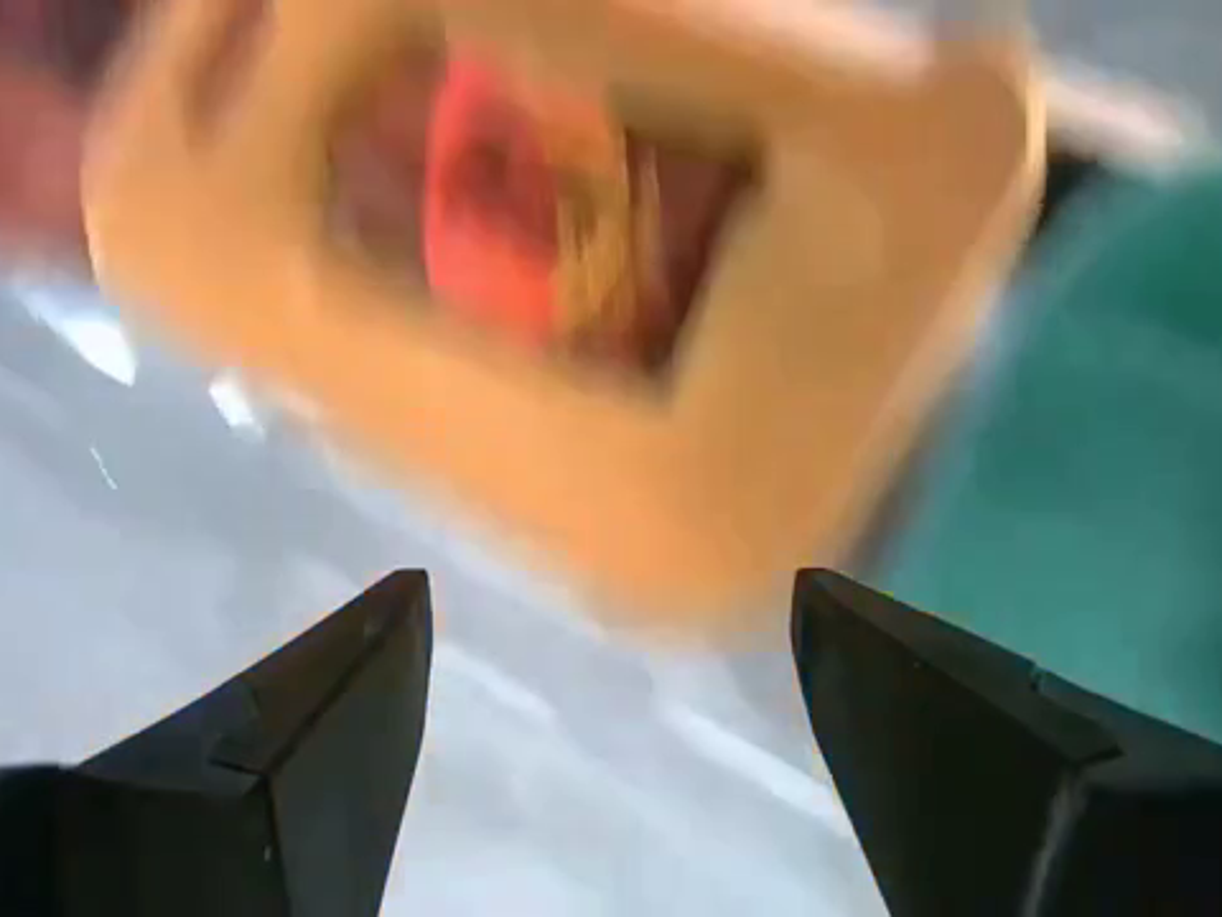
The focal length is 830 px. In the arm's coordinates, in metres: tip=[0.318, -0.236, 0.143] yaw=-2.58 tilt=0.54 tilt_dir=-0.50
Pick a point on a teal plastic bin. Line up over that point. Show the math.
Teal plastic bin: at (1134, 454)
Where the gripper would land: (689, 580)
Gap right in the image ≈ 0.113 m
Gap up in the image ≈ 0.034 m
Image right, in the arm's axes = (cos(yaw), sin(yaw)) = (cos(-2.58), sin(-2.58)) = (-0.846, -0.533)
Image up, in the arm's axes = (-sin(yaw), cos(yaw)) = (0.533, -0.846)
Move = gap right * image right + gap up * image up = 0.113 * (-0.846, -0.533) + 0.034 * (0.533, -0.846) = (-0.077, -0.089) m
Goal = tip + move = (0.318, -0.236) + (-0.077, -0.089) = (0.241, -0.325) m
Length of the move = sqrt((-0.077)^2 + (-0.089)^2) = 0.118 m
Lined up before the move (within 0.02 m)? 0.118 >= 0.02, so no
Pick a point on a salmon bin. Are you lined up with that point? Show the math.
Salmon bin: at (596, 238)
Where the gripper would land: (689, 580)
Gap right in the image ≈ -0.032 m
Gap up in the image ≈ 0.103 m
Image right, in the arm's axes = (cos(yaw), sin(yaw)) = (cos(-2.58), sin(-2.58)) = (-0.846, -0.533)
Image up, in the arm's axes = (-sin(yaw), cos(yaw)) = (0.533, -0.846)
Move = gap right * image right + gap up * image up = -0.032 * (-0.846, -0.533) + 0.103 * (0.533, -0.846) = (0.082, -0.070) m
Goal = tip + move = (0.318, -0.236) + (0.082, -0.070) = (0.400, -0.306) m
Length of the move = sqrt(0.082^2 + (-0.070)^2) = 0.108 m
Lined up (within 0.02 m)? 0.108 >= 0.02, so no
